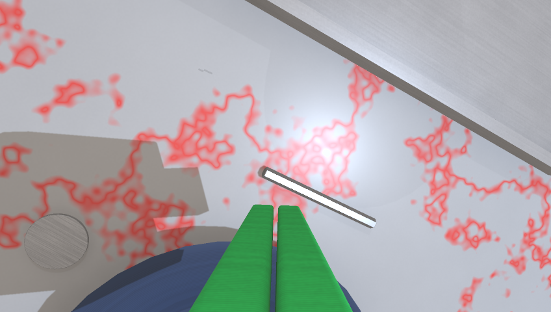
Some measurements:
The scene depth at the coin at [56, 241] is 5 inches.
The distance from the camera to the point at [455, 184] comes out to 7 inches.
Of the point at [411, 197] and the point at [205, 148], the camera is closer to the point at [205, 148].
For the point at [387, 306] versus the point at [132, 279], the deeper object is the point at [387, 306].
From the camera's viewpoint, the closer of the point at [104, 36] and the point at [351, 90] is the point at [104, 36].
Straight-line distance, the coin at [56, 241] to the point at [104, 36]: 3 inches.
